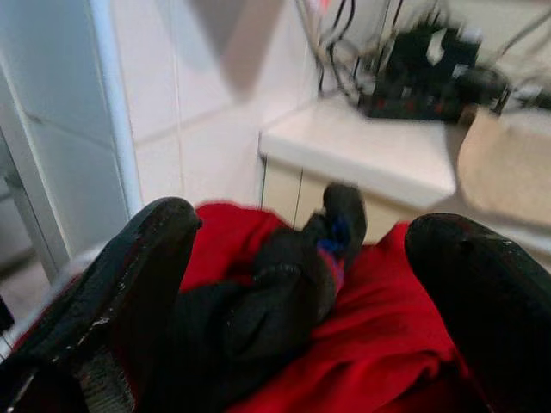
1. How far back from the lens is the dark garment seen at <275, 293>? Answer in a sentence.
From the viewpoint of this photo, the dark garment seen at <275, 293> is 135 millimetres away.
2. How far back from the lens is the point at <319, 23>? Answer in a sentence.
From the viewpoint of this photo, the point at <319, 23> is 505 millimetres away.
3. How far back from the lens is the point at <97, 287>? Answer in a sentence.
From the viewpoint of this photo, the point at <97, 287> is 61 millimetres away.
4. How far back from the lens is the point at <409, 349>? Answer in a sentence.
From the viewpoint of this photo, the point at <409, 349> is 134 millimetres away.
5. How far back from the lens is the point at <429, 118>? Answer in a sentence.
From the viewpoint of this photo, the point at <429, 118> is 572 millimetres away.
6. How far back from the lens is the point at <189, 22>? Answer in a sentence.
From the viewpoint of this photo, the point at <189, 22> is 293 millimetres away.
